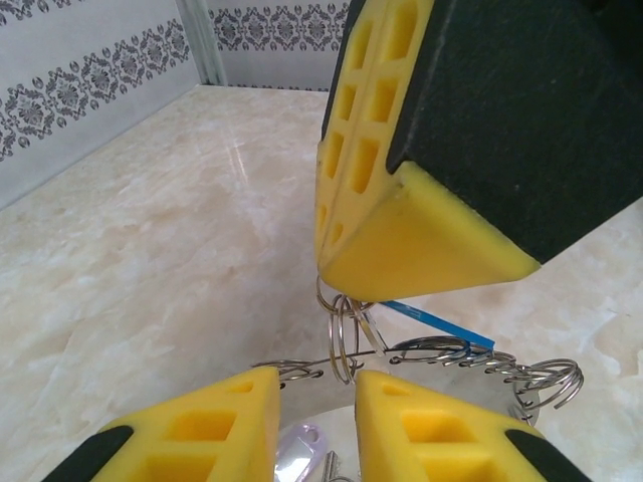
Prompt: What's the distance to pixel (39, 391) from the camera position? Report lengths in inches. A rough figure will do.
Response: 11 in

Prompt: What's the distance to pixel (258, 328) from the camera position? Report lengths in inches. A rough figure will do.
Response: 12 in

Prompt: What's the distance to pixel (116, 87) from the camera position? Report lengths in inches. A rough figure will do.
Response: 25 in

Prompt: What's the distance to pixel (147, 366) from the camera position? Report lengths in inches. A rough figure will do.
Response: 11 in

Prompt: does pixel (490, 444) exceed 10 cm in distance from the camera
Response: no

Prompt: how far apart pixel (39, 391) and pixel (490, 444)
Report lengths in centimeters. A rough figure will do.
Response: 32 cm

